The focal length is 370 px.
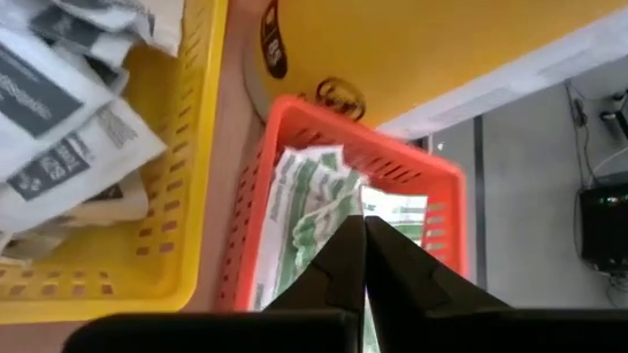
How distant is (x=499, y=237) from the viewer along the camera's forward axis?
5.601ft

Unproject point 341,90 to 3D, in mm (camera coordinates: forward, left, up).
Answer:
(153, -11, 36)

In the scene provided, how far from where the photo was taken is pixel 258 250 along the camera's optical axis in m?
0.13

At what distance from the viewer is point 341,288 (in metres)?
0.07

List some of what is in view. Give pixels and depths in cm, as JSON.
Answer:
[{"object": "yellow basket", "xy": [177, 131], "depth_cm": 14.0}, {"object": "small orange basket", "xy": [418, 171], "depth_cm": 19.2}, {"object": "green-and-white sachet", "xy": [308, 217], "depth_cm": 13.9}]

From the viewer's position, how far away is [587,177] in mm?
2386

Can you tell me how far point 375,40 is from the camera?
0.13 metres

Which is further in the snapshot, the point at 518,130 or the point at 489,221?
the point at 518,130

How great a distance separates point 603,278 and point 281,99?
2.80m

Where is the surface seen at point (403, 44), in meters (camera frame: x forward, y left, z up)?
(0.124, -0.030, 0.045)

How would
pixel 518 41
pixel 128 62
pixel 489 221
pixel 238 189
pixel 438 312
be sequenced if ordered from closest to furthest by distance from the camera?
pixel 438 312, pixel 518 41, pixel 128 62, pixel 238 189, pixel 489 221

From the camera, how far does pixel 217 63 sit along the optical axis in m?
0.13

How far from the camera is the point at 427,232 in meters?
0.20

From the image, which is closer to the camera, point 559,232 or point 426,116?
point 426,116

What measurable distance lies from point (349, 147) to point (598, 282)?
2.68 meters

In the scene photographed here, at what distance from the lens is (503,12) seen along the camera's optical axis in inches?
3.97

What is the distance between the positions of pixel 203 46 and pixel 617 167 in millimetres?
3222

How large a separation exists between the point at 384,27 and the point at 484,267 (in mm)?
1704
